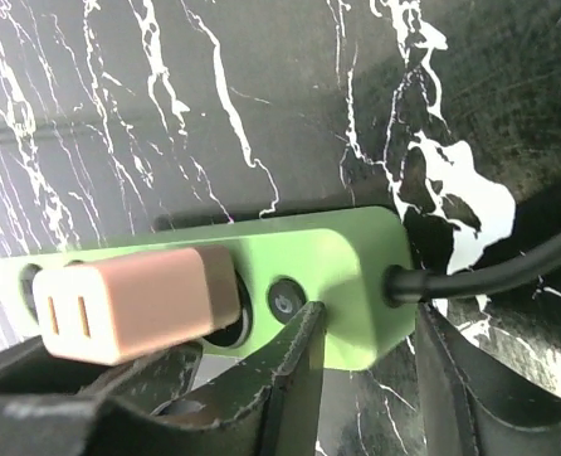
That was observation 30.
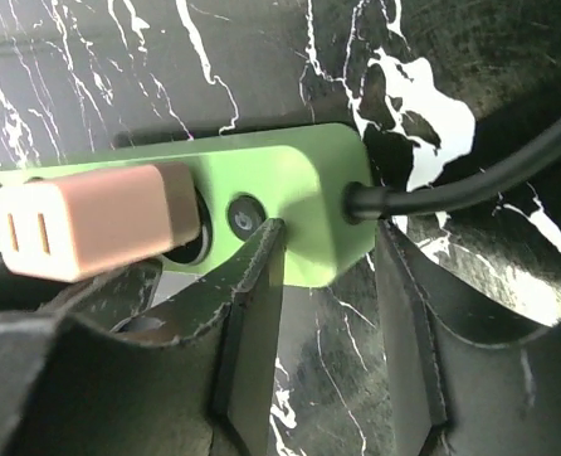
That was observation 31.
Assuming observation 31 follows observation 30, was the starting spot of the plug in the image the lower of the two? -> yes
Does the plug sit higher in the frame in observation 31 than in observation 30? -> yes
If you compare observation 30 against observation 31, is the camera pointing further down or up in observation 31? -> down
